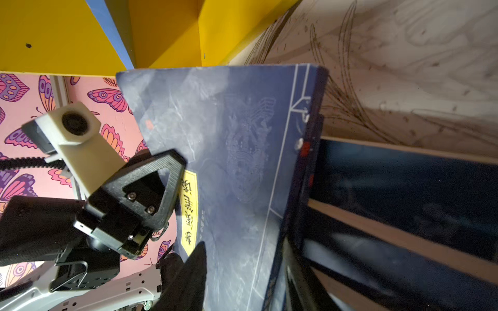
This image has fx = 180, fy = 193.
How much approach distance remains between the fingertips and the yellow label at pixel x=187, y=195?
Options: 14 cm | 10 cm | 7 cm
Answer:
7 cm
The yellow label at pixel x=187, y=195, left of the hand or right of it?
Options: left | right
Answer:
left
Tell me the up/down offset of the navy book at pixel x=236, y=117 relative to the end effector's line of sight in the wrist image.
Options: down by 6 cm | up by 6 cm
Answer:
up by 6 cm
